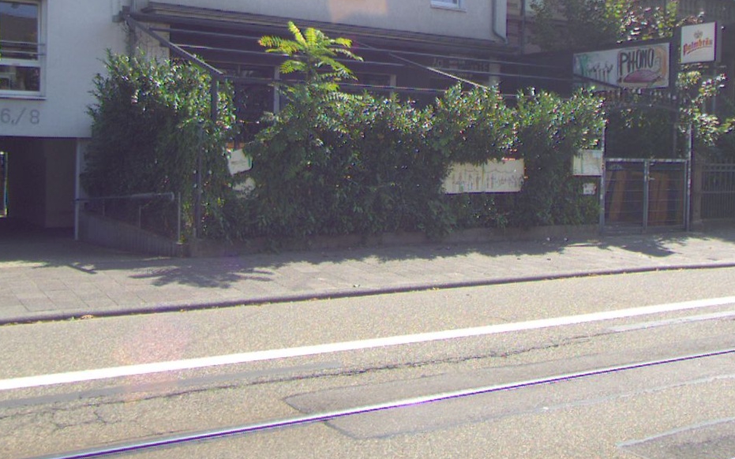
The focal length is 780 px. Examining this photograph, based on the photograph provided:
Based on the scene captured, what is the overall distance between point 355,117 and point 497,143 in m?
2.67

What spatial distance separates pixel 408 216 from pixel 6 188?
1554cm

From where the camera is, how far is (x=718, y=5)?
24.1 m

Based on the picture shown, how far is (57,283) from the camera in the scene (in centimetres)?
855

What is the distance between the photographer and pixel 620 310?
8188 millimetres

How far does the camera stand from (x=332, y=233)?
39.9 ft

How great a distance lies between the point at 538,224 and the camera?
47.9ft

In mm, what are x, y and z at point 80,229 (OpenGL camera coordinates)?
(-5740, -26, -15114)

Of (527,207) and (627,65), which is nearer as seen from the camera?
(527,207)

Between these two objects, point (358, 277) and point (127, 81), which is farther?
point (127, 81)

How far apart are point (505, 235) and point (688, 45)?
6.07 meters

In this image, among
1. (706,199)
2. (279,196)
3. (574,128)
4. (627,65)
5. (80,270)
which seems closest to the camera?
(80,270)

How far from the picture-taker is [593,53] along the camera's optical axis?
18.5 m

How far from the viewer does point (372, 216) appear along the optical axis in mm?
12423

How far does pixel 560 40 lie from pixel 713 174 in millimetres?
4722

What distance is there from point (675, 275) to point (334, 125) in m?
4.94

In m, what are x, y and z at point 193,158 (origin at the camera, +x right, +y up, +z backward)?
(-2.47, 0.96, -10.82)

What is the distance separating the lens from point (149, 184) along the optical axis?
12.0m

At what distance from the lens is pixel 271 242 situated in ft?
37.8

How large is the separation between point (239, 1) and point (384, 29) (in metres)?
3.64

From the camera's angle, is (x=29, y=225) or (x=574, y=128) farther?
(x=29, y=225)

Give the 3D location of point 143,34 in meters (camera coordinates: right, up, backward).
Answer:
(-4.77, 3.96, -15.81)

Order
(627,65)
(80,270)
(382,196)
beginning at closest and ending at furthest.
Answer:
(80,270) → (382,196) → (627,65)
